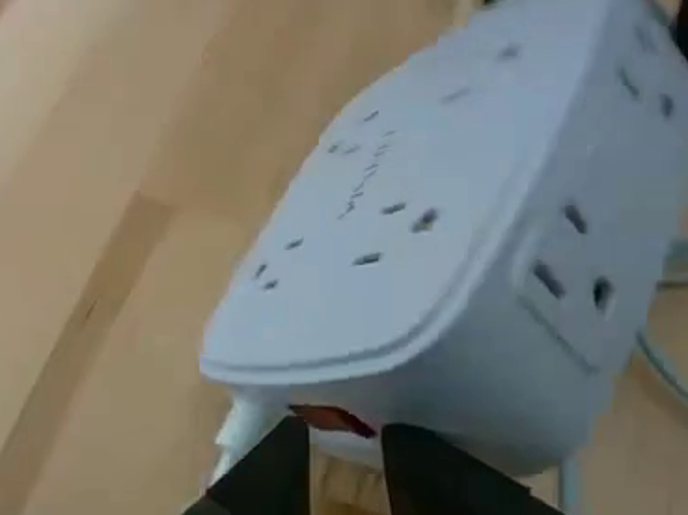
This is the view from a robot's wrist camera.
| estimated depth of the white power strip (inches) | 3.6 |
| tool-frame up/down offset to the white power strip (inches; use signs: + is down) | -1.1 |
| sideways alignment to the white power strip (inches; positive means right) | 0.4 |
